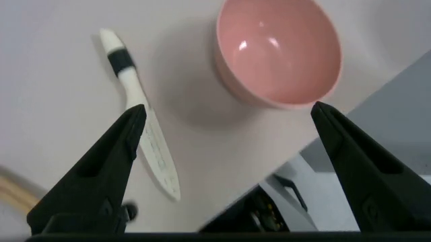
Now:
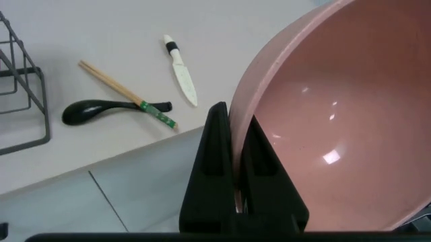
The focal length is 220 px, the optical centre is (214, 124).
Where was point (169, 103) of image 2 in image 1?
[130, 206]
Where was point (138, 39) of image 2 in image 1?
[50, 48]
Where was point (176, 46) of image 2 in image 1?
[129, 61]
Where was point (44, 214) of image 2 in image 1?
out of view
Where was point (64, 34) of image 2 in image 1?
out of view
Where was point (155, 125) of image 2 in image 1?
out of view
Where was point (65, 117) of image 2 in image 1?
out of view
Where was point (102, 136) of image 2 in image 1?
out of view
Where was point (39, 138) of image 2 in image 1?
out of view
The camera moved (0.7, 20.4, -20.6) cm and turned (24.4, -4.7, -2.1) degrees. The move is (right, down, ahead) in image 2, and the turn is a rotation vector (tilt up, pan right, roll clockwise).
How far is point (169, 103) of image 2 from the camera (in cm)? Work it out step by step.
Match in image 1: (130, 206)
Lens distortion: small
Without the rotation = (130, 206) rotated by (-24.4, 4.7, 2.1) degrees = (122, 332)
Parallax in y = 332 − 103 = 229 px
Pixels from centre = 332 − 124 = 208 px
Depth = (focal length × move down − pixels from centre × move ahead) / parallax = (220 × 20.4 − 208 × (-20.6)) / 229 = (4488 − (-4284.8)) / 229 = 8772.8 / 229 = 38.3 cm
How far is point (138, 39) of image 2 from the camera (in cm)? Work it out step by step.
Match in image 1: (50, 48)
Lens distortion: small
Without the rotation = (50, 48) rotated by (-24.4, 4.7, 2.1) degrees = (85, 141)
Parallax in y = 141 − 39 = 102 px
Pixels from centre = 141 − 124 = 17 px
Depth = (focal length × move down − pixels from centre × move ahead) / parallax = (220 × 20.4 − 17 × (-20.6)) / 102 = (4488 − (-350.2)) / 102 = 4838.2 / 102 = 47.4 cm
